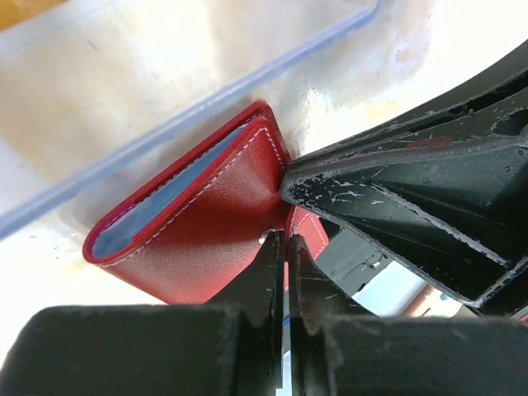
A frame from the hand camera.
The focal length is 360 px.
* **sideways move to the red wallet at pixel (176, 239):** Left 1.5 inches
